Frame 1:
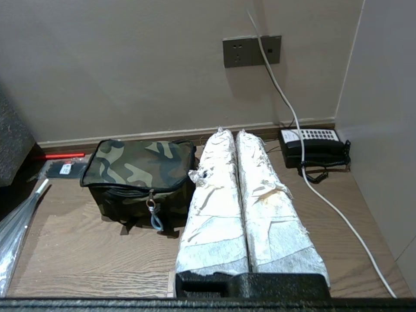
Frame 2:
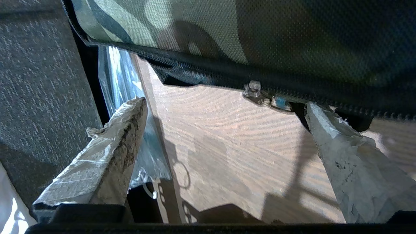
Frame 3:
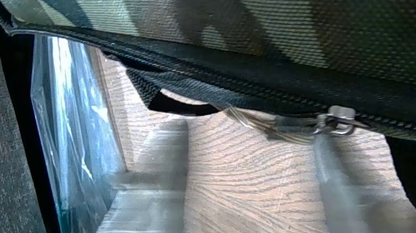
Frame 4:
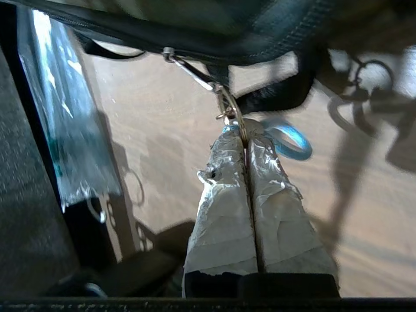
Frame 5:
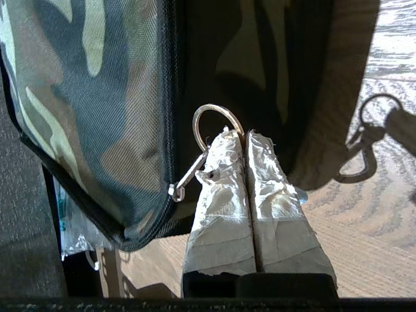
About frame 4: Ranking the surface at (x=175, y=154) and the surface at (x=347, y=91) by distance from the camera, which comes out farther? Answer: surface at (x=175, y=154)
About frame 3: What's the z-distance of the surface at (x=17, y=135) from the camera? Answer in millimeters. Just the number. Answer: 547
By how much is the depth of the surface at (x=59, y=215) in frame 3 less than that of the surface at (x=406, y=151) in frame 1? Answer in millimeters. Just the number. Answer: 109
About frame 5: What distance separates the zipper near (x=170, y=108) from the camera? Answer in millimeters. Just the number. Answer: 141
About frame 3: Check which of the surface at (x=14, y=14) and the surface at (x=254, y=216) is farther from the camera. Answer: surface at (x=254, y=216)
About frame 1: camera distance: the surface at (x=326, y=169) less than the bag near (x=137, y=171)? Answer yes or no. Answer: No.
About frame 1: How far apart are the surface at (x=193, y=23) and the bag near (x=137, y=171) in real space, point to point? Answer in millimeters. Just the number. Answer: 451
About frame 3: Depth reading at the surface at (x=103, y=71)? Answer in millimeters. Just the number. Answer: 526
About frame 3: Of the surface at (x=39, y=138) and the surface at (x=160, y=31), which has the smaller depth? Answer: surface at (x=160, y=31)
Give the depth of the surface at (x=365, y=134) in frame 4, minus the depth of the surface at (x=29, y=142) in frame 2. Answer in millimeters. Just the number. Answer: -241
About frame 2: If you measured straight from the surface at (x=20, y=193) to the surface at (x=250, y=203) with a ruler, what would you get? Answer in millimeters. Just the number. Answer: 520
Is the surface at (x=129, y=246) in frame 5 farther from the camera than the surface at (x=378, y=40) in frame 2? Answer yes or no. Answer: Yes.
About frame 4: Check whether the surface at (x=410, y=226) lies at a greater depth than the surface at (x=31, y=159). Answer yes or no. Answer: No.
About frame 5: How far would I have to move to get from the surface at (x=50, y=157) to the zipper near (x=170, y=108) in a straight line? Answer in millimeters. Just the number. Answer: 199
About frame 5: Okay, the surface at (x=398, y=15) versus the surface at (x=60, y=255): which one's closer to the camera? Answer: surface at (x=398, y=15)
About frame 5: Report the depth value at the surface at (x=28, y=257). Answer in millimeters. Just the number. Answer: 738
